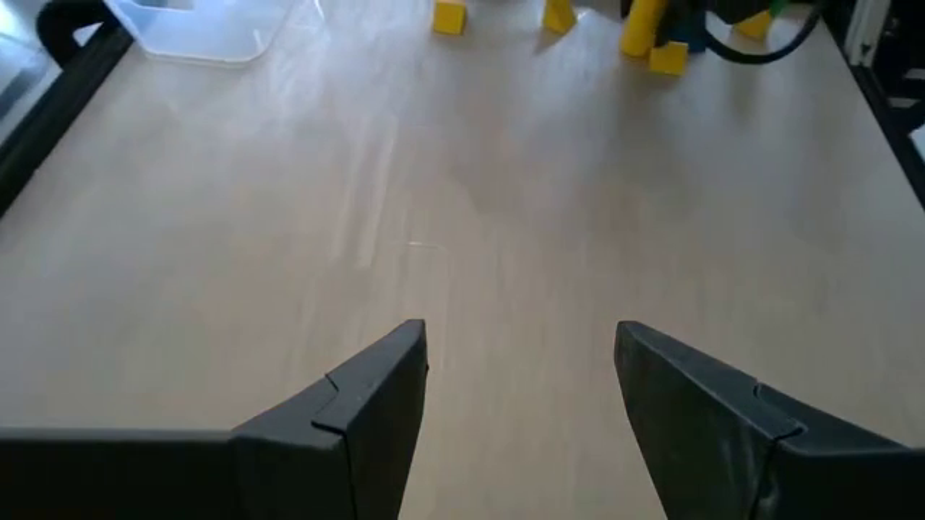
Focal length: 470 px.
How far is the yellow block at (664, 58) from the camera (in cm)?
43.1
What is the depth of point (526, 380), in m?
0.29
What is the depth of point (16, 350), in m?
0.29
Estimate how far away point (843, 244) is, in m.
0.35
